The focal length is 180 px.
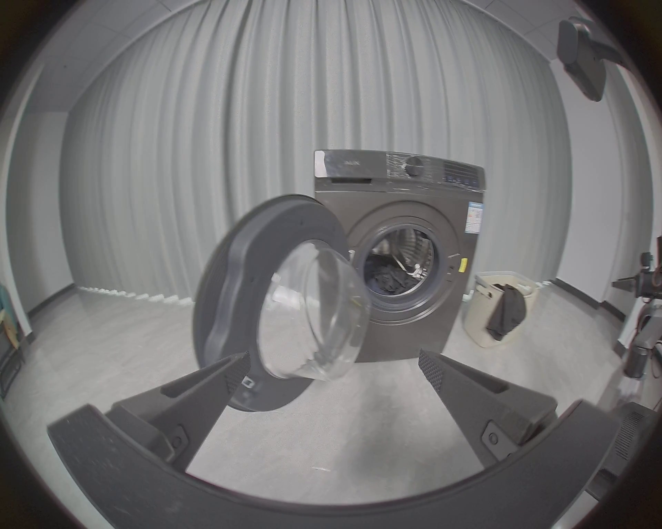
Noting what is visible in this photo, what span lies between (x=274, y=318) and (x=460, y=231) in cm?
62.9

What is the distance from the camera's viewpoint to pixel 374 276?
797 millimetres

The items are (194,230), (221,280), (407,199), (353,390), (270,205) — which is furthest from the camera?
(194,230)

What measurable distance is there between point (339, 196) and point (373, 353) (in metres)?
0.638

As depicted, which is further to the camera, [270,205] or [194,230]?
[194,230]

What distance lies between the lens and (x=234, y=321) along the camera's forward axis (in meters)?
0.196

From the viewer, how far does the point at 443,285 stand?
604 millimetres

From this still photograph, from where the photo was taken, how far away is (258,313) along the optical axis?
0.755 ft

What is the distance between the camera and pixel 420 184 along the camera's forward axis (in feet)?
1.571

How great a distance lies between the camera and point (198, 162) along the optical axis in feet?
2.795

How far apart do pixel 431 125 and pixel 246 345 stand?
139.3cm

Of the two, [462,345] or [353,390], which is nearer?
[353,390]

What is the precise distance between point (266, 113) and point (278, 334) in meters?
1.160

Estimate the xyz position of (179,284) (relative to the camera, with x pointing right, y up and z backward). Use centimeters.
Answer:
(-117.9, -16.2, -113.0)

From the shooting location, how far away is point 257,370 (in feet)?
0.784

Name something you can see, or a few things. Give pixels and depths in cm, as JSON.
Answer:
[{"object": "machine", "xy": [397, 256], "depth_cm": 84.0}, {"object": "open door", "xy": [275, 303], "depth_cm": 24.9}]

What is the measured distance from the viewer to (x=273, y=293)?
0.817 ft

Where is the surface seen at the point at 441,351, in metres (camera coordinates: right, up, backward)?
(0.529, -0.421, -0.723)
